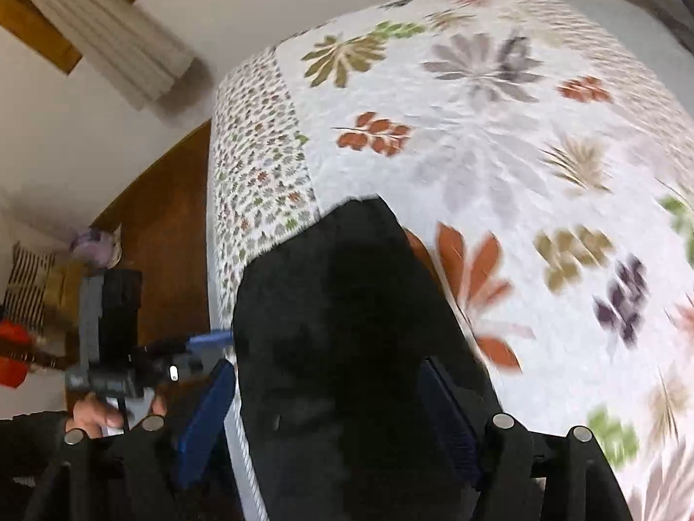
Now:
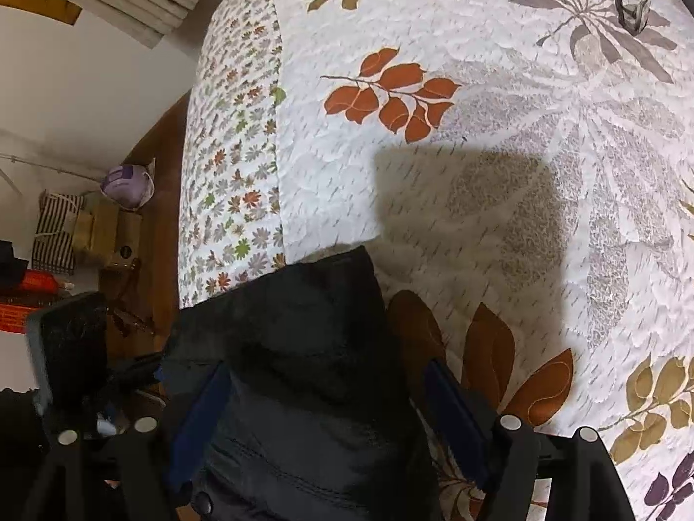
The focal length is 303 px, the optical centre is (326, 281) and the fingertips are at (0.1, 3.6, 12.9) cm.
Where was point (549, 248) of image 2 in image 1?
[467, 192]
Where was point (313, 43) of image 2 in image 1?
[322, 108]
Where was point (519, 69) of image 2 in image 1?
[441, 116]
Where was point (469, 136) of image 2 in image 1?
[418, 151]
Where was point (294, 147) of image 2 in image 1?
[321, 166]
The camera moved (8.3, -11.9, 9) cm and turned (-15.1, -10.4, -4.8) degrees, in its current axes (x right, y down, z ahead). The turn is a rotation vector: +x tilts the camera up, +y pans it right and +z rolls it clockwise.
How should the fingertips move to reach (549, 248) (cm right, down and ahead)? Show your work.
In image 1: (467, 192)
Lens distortion: too large to triangulate
Depth by eye ≈ 11.2 cm
Right of the camera ≈ 10.4 cm
Down from the camera ≈ -1.6 cm
Offset = (right, down, depth) - fingertips = (10.4, -1.6, 11.2) - (0.1, 3.6, 12.9) = (10.3, -5.2, -1.7) cm
Between the fingers? no
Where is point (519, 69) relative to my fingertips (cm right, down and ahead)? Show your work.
In image 1: (441, 116)
Lens distortion: too large to triangulate
Depth by eye ≈ 11.4 cm
Right of the camera ≈ 11.1 cm
Down from the camera ≈ -12.1 cm
Offset = (right, down, depth) - fingertips = (11.1, -12.1, 11.4) - (0.1, 3.6, 12.9) = (11.0, -15.7, -1.5) cm
Between the fingers? no
